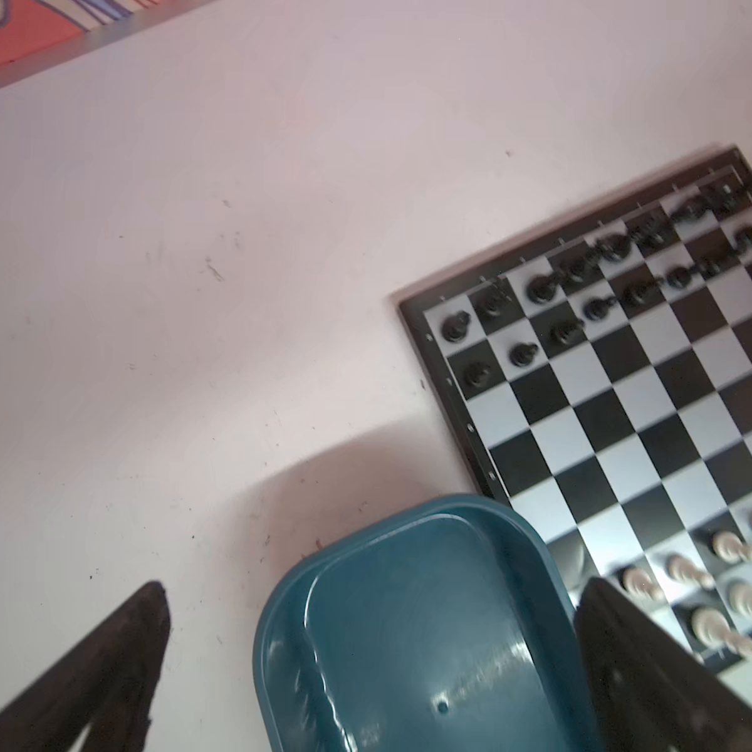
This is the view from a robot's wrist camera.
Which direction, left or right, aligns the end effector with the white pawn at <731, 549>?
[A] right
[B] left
[A] right

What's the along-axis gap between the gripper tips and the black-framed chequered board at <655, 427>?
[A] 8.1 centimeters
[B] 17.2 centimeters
[B] 17.2 centimeters

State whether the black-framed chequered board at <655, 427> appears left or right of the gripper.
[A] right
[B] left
[A] right

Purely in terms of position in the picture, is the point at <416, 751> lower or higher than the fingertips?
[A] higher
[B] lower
[B] lower

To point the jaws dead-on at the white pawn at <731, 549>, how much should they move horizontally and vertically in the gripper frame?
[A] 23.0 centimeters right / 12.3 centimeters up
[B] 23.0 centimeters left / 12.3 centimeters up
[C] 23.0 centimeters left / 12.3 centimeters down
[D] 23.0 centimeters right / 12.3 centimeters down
[D] 23.0 centimeters right / 12.3 centimeters down

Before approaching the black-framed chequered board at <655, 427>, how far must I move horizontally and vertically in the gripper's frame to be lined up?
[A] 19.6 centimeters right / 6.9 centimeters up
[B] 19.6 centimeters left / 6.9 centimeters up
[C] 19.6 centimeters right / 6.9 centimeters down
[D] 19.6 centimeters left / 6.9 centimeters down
[C] 19.6 centimeters right / 6.9 centimeters down

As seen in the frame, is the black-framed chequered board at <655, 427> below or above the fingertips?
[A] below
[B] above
[B] above

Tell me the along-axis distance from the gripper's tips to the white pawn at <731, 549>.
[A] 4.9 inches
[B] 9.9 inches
[A] 4.9 inches

